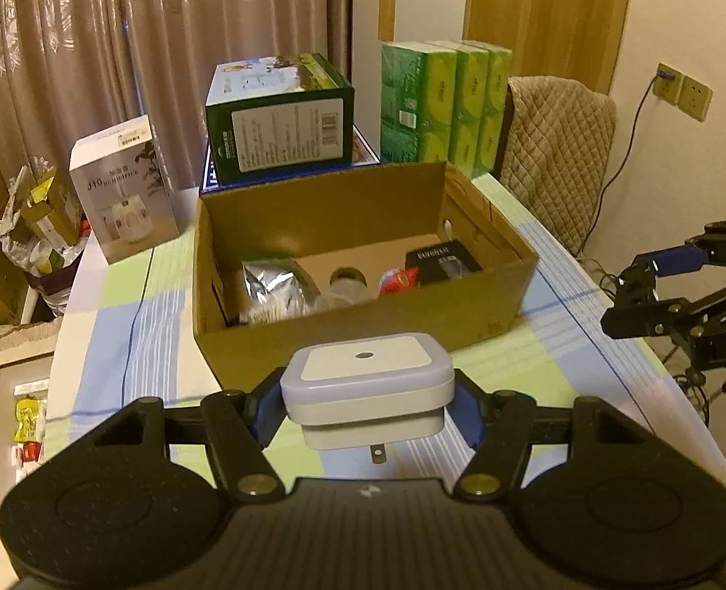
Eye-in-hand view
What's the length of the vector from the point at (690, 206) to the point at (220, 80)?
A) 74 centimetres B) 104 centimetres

B) 104 centimetres

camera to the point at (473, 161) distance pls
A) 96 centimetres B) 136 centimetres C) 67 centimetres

C) 67 centimetres

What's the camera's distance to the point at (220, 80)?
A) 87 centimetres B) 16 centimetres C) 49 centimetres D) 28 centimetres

C) 49 centimetres

